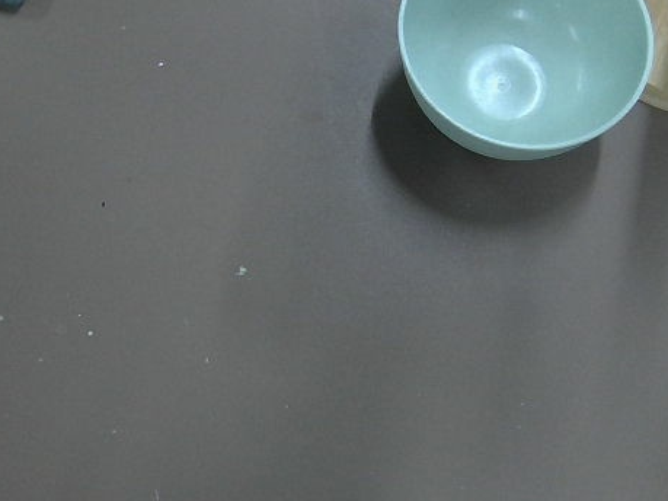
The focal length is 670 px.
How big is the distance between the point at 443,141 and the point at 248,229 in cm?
12.3

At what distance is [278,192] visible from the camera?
15.20 inches

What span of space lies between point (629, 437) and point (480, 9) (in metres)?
0.251

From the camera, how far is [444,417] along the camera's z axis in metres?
0.351

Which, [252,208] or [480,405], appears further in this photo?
[252,208]

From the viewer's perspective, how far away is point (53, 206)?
387mm

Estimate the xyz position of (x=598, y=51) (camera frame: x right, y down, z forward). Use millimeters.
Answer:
(146, -110, 371)

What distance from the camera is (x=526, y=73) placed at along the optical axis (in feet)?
1.281

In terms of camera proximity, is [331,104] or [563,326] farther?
[331,104]

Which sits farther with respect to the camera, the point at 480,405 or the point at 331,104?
the point at 331,104

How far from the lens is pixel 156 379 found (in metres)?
0.360

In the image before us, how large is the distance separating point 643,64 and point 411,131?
0.128 meters

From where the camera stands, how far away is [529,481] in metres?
0.341

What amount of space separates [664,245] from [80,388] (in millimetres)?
329

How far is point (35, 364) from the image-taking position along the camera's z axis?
36.4 centimetres

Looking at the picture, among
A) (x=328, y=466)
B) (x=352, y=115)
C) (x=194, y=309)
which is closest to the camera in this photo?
(x=328, y=466)

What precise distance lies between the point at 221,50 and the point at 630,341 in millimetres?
289

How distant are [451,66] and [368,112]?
5.4 cm

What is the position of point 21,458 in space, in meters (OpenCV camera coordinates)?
(-0.162, 0.108, 0.351)

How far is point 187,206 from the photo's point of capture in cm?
38.5

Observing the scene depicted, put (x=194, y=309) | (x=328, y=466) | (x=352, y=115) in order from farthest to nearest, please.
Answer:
1. (x=352, y=115)
2. (x=194, y=309)
3. (x=328, y=466)

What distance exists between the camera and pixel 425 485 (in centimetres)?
34.2

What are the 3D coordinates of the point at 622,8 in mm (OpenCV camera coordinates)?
(154, -130, 359)
